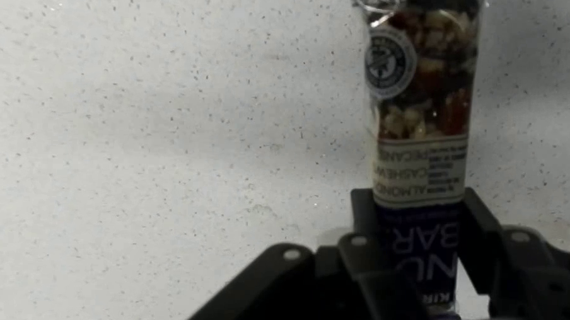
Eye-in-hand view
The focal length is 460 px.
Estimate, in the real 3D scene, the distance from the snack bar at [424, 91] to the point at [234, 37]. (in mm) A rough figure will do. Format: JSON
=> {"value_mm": 218}
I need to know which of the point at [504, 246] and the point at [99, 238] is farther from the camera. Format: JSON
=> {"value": "point at [99, 238]"}
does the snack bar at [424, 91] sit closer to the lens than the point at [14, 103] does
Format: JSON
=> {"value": true}
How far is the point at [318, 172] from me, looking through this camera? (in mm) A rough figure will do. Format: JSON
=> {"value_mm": 363}
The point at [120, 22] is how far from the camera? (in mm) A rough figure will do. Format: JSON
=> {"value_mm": 330}
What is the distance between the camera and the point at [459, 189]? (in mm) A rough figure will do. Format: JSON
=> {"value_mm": 141}
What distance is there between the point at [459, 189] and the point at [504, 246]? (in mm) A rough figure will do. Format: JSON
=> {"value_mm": 25}
